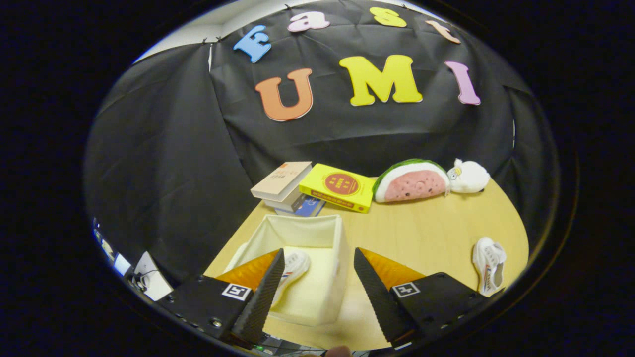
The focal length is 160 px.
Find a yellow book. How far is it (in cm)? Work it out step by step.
Position in the image: (339, 187)
Opposite edges: (305, 175), (372, 197)
Apparent span = √((372 − 305)² + (197 − 175)²) = 71 px
Real span ≈ 26.5 cm
Distance = focal length × real span / apparent span = 160 × 26.5 / 71 = 59.7 cm
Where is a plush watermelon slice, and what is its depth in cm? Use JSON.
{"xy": [411, 181], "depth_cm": 47.9}
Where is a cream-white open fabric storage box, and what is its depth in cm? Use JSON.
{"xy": [317, 232], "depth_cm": 36.3}
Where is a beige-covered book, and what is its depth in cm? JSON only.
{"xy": [282, 179], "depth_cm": 65.0}
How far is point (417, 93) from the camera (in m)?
0.533
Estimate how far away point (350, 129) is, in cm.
72.1
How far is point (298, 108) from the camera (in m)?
0.720
